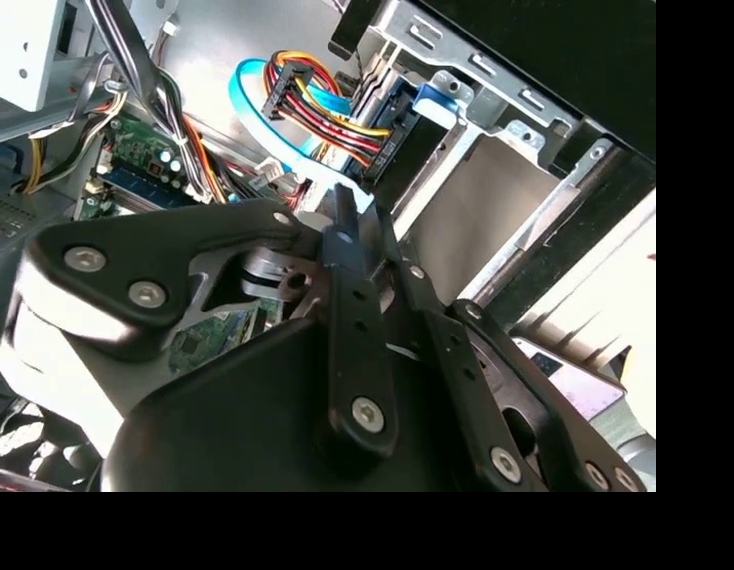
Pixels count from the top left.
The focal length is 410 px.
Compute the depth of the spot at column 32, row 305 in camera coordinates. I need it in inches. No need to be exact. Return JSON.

{"estimate_in": 3}

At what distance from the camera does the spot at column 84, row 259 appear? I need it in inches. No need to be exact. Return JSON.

{"estimate_in": 3}

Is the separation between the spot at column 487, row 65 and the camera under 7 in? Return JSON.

{"estimate": true}

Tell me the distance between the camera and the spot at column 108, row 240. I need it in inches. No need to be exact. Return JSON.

{"estimate_in": 3}

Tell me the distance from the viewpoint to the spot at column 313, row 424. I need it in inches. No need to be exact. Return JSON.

{"estimate_in": 3}

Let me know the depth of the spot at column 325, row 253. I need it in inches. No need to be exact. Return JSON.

{"estimate_in": 4}

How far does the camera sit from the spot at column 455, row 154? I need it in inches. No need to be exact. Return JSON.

{"estimate_in": 7}

